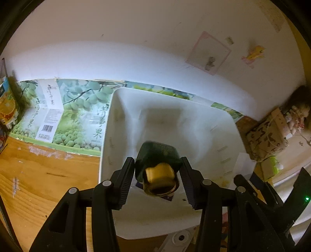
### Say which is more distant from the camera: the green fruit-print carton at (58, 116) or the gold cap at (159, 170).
The green fruit-print carton

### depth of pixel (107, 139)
17 cm

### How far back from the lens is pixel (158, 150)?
10 cm

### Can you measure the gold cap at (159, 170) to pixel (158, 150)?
2 cm

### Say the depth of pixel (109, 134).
19 cm

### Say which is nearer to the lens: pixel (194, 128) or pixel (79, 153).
Pixel (79, 153)

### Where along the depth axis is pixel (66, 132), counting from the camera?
21 cm

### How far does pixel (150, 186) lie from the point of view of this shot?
9 cm

